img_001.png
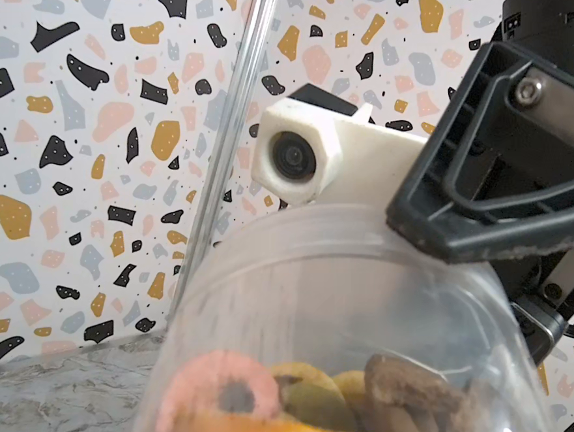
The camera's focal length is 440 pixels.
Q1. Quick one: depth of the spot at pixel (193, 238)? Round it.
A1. 89 centimeters

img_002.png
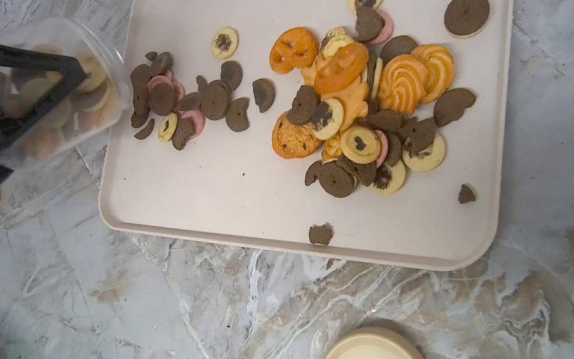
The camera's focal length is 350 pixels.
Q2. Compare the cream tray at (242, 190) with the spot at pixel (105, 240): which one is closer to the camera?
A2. The cream tray at (242, 190)

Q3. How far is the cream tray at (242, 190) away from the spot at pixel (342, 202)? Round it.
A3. 10 centimeters

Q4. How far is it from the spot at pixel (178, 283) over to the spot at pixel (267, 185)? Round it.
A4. 13 centimeters

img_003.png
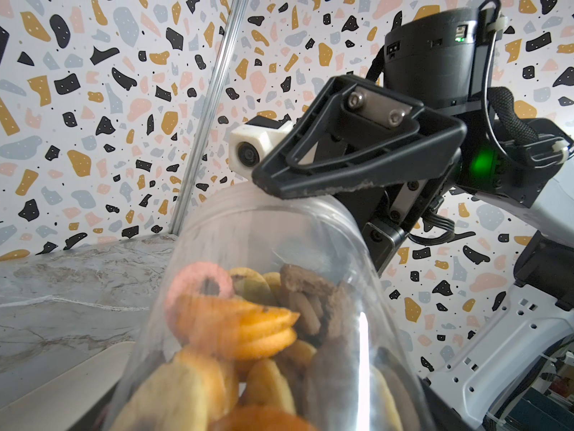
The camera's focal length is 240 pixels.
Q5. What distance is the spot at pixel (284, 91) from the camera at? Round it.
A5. 72 centimeters

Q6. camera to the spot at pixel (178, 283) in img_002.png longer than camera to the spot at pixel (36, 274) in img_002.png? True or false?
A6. False

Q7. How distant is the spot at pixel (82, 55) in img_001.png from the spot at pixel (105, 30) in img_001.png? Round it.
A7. 5 centimeters

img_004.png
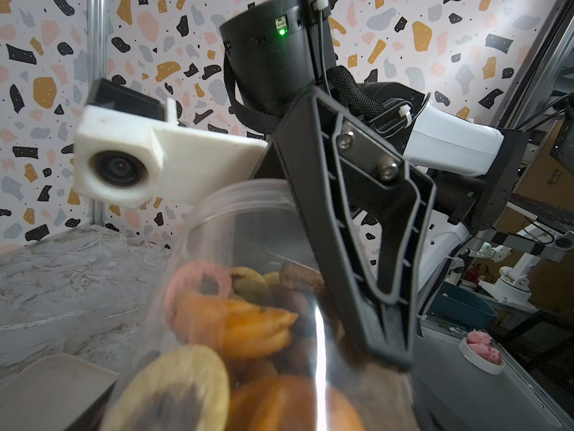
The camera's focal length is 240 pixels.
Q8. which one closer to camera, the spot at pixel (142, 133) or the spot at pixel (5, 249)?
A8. The spot at pixel (142, 133)

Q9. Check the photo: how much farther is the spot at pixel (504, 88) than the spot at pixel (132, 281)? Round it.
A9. 9 centimeters

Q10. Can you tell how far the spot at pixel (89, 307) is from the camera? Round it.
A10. 43 centimeters

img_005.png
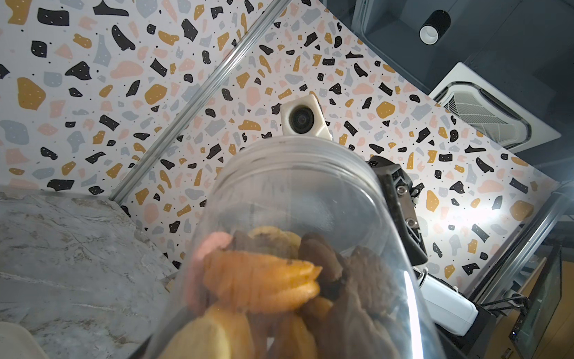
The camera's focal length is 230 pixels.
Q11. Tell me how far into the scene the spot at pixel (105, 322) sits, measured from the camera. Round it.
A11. 41 centimeters

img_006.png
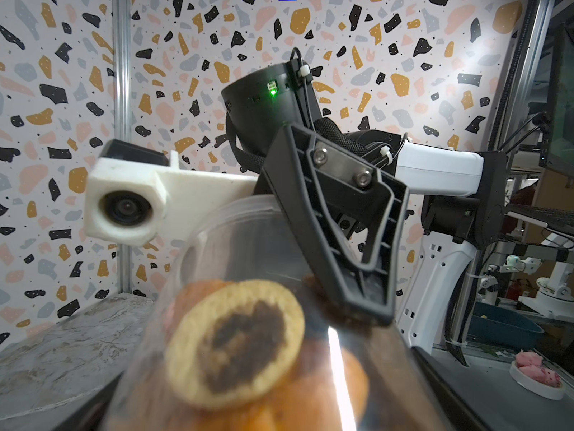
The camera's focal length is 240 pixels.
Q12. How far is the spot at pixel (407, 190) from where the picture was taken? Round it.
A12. 11 centimeters

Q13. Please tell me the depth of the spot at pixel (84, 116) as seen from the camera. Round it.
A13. 64 centimeters

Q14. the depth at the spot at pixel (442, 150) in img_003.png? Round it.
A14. 11 centimeters

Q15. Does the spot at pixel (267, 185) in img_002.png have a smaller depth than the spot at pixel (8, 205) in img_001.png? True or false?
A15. True

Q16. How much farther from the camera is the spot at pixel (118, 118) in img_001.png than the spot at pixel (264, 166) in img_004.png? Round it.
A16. 58 centimeters

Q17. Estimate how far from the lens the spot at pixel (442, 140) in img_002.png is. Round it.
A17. 26 centimeters

